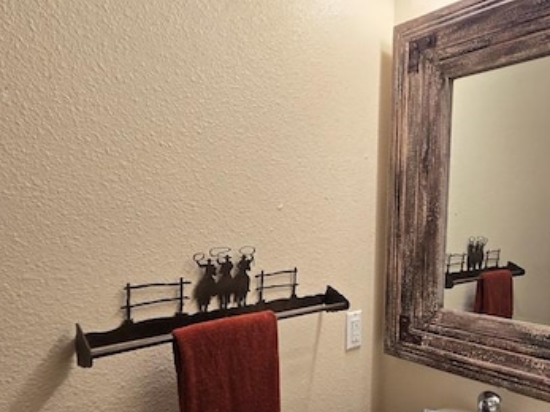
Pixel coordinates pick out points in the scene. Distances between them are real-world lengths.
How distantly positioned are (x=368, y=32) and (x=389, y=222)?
536 mm

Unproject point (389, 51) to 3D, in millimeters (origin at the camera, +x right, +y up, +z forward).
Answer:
(349, 444, 1225)

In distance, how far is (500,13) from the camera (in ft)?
3.21

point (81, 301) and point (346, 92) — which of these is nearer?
point (81, 301)

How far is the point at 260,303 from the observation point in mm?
936

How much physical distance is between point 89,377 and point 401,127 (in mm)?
986

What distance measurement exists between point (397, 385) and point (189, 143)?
928mm

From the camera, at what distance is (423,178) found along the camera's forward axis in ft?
3.61

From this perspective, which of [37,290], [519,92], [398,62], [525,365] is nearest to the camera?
[37,290]

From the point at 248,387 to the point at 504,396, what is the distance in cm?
66

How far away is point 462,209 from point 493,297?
0.85 feet

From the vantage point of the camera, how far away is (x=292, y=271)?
994mm

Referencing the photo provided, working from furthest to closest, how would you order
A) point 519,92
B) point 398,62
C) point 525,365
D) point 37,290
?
1. point 398,62
2. point 519,92
3. point 525,365
4. point 37,290

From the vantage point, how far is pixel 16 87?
718mm

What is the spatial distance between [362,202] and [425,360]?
50 centimetres

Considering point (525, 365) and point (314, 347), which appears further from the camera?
point (314, 347)

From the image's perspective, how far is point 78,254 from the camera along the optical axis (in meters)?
0.74

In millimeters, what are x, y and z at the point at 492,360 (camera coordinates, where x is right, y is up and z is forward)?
(561, -396, 906)

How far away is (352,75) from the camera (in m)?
1.14

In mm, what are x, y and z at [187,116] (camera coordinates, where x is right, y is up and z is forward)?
(-166, 170, 871)

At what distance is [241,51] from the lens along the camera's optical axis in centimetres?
94

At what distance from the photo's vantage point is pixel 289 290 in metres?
0.99

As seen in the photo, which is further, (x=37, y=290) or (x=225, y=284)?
(x=225, y=284)
